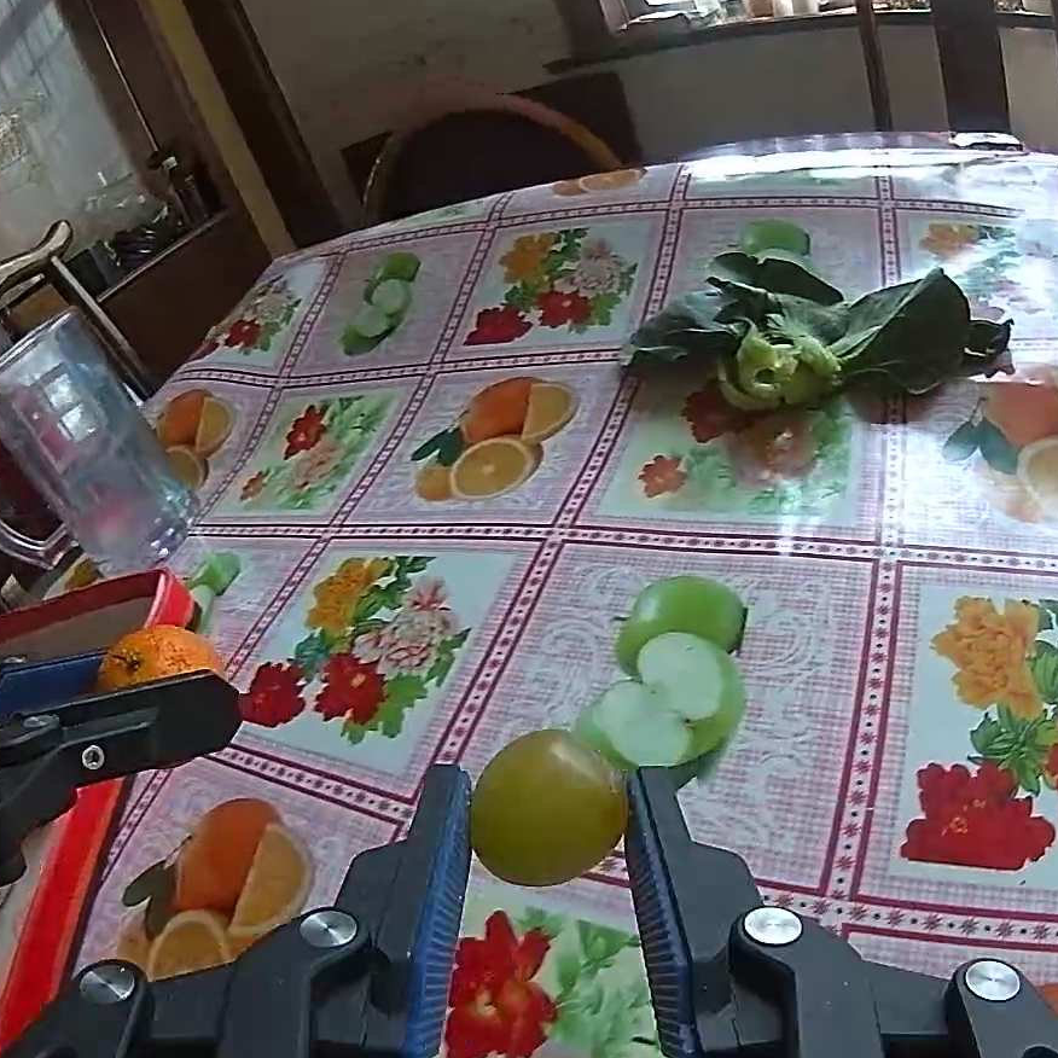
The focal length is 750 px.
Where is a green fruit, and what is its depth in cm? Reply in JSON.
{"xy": [548, 807], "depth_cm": 11.6}
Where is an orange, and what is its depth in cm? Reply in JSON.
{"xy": [158, 656], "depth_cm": 15.9}
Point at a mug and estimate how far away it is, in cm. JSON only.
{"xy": [89, 454], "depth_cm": 35.0}
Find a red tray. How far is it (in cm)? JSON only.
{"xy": [65, 877], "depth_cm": 21.5}
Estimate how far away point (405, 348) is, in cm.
42.7
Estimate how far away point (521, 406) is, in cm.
36.1
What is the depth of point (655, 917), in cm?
8.8
